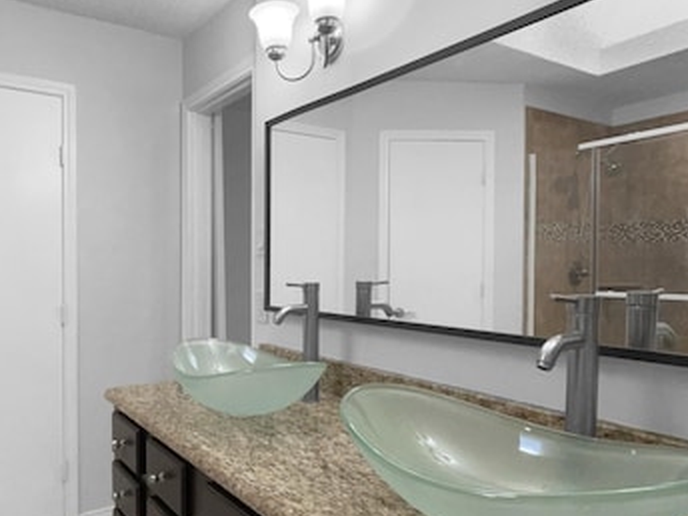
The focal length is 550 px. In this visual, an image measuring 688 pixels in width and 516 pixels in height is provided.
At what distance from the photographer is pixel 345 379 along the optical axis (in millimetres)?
1675

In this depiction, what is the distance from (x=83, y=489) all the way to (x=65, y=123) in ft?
5.93

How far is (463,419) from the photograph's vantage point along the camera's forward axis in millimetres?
1109

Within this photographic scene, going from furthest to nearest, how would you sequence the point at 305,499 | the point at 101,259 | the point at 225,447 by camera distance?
the point at 101,259 → the point at 225,447 → the point at 305,499

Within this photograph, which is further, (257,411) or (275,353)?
(275,353)

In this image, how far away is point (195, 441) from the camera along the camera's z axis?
3.70ft

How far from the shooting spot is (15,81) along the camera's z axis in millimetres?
2410

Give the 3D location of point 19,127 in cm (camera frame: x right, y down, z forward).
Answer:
(-150, -60, 241)

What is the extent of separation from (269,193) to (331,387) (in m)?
0.82

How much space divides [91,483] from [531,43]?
259 centimetres

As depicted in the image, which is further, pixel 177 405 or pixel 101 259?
pixel 101 259

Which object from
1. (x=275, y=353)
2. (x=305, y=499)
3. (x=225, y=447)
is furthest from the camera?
(x=275, y=353)

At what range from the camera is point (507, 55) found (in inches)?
54.5

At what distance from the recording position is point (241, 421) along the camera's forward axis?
1.32 meters

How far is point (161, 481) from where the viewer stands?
1.25 m

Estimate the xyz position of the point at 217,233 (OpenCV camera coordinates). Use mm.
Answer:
(-709, -123, 2942)

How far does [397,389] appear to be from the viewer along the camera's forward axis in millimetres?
1186

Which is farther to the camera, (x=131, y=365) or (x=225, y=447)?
(x=131, y=365)

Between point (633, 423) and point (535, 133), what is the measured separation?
2.06 ft

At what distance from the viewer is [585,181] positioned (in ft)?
3.90

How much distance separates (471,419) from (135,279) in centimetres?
211

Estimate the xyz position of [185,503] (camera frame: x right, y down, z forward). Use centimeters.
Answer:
(-37, 57, 115)

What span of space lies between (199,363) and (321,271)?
1.71 ft
